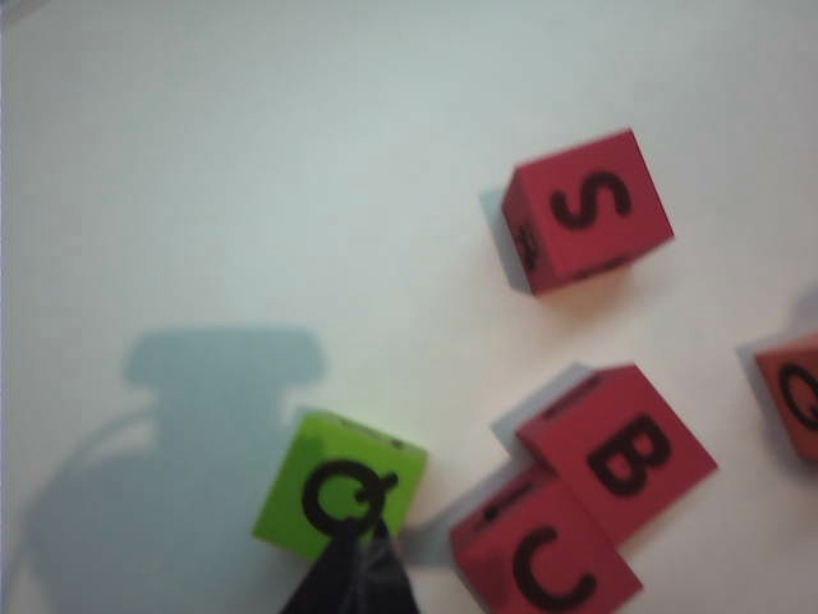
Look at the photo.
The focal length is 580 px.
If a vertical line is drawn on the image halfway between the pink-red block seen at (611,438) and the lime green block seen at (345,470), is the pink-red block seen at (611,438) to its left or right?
right

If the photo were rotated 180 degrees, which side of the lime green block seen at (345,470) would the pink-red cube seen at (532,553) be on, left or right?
left

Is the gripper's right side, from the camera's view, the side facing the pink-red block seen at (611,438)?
yes

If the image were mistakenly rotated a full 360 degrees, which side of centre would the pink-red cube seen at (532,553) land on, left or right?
right

